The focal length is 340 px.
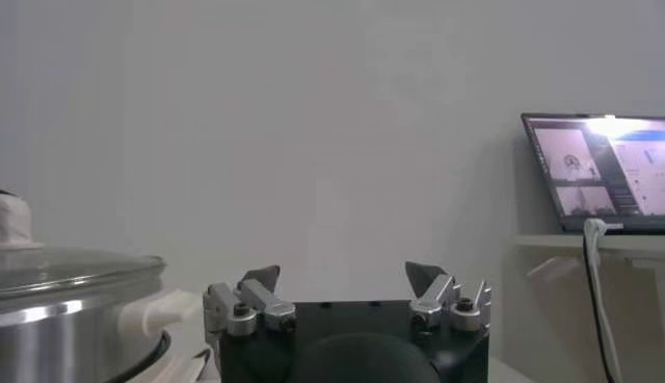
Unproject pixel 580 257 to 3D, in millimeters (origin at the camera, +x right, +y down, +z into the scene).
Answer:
(409, 99, 564)

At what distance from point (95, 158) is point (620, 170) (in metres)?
1.030

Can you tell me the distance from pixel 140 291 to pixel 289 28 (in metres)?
0.593

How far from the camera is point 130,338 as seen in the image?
0.251 meters

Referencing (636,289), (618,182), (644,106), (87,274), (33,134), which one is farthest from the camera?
(644,106)

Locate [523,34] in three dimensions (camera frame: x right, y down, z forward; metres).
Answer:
(0.429, -0.370, 0.772)

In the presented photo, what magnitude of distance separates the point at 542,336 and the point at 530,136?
1.365ft

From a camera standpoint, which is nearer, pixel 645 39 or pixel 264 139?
pixel 264 139

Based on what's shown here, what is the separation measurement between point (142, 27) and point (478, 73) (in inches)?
27.20

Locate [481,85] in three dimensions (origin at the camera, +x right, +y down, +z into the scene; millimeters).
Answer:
(322, -245, 748)

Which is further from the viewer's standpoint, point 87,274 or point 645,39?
point 645,39

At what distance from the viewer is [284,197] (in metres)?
0.665

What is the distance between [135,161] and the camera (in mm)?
627

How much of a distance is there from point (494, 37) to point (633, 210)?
0.455 m

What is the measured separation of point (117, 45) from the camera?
2.088 feet

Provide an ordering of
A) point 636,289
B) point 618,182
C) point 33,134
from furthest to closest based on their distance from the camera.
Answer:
1. point 618,182
2. point 33,134
3. point 636,289

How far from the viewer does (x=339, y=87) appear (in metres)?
0.697

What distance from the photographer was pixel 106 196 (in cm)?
61.4

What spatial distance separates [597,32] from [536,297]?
63.8 centimetres

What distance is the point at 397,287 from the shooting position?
0.677 m

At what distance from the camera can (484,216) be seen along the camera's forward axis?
2.369 feet

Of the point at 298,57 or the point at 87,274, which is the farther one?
the point at 298,57

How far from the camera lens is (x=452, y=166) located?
722 millimetres
